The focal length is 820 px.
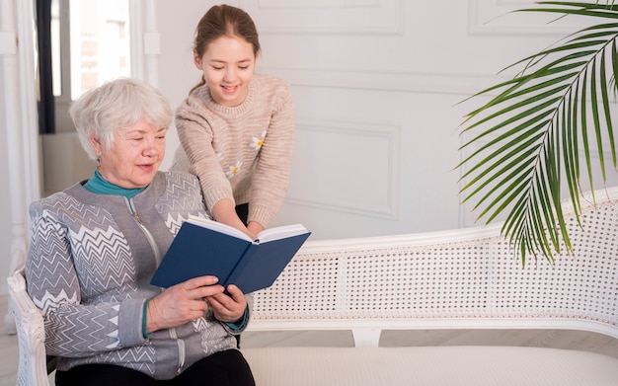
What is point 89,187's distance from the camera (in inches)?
72.4

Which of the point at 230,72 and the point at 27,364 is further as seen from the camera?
the point at 230,72

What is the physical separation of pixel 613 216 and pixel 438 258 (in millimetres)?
449

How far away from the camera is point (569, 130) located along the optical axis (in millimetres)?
1704

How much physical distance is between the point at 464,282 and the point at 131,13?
202cm

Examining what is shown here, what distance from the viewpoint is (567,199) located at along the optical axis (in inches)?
82.1

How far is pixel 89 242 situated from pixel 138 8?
1.97m

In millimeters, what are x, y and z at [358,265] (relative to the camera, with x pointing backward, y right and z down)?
(-2105, 128, 185)

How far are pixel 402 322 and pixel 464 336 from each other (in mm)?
1228

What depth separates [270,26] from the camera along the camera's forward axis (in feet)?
13.4

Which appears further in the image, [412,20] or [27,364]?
[412,20]

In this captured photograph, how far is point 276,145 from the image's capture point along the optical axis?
7.52 ft

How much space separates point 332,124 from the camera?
12.7ft

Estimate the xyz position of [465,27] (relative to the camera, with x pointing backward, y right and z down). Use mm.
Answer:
(-3326, 634, -672)

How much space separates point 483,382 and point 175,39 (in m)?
2.75

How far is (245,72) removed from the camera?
84.5 inches

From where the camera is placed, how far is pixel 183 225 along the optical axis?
1518 millimetres

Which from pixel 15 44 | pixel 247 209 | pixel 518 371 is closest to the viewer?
pixel 518 371

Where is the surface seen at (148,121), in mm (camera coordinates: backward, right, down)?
(-1816, -355, -157)

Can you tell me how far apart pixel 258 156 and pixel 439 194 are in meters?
1.37

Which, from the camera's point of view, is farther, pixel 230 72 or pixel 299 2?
pixel 299 2

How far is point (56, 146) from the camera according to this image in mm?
3279

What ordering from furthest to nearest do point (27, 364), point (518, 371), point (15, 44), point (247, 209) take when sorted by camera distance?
point (15, 44)
point (247, 209)
point (518, 371)
point (27, 364)
